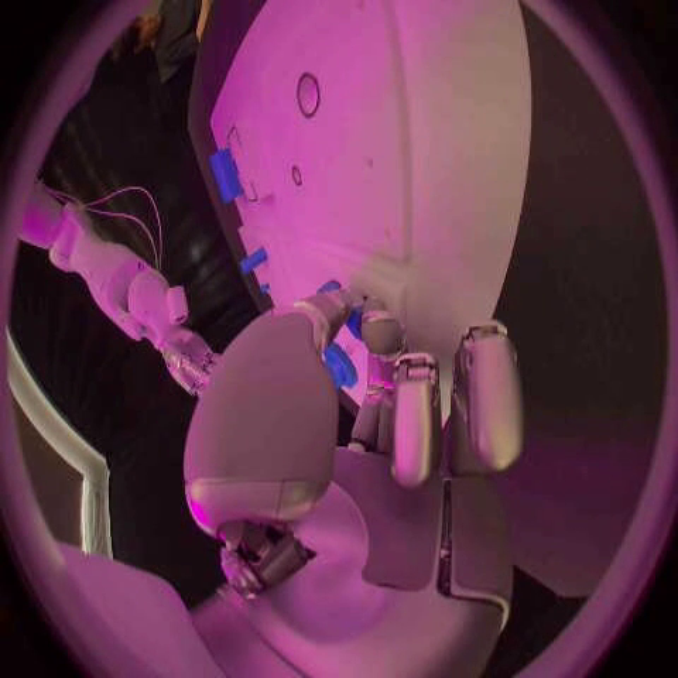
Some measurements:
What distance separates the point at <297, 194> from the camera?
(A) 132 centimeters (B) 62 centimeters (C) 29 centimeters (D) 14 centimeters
(D) 14 centimeters
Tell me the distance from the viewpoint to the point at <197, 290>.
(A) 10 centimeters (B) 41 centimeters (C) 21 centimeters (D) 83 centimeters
(D) 83 centimeters
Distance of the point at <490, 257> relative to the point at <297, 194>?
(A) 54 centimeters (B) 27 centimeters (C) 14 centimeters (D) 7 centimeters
(C) 14 centimeters
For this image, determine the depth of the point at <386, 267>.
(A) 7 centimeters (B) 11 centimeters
(B) 11 centimeters
